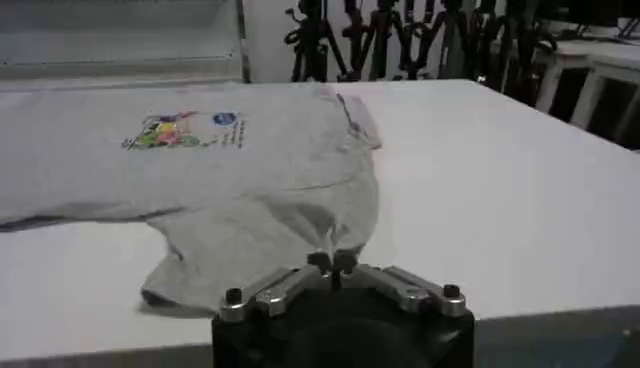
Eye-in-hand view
range to the point at [62, 242] ... 0.261 m
the point at [282, 18] or the point at [10, 259] in front ... the point at [10, 259]
the point at [310, 21] depth (from camera) ... 1.108 m
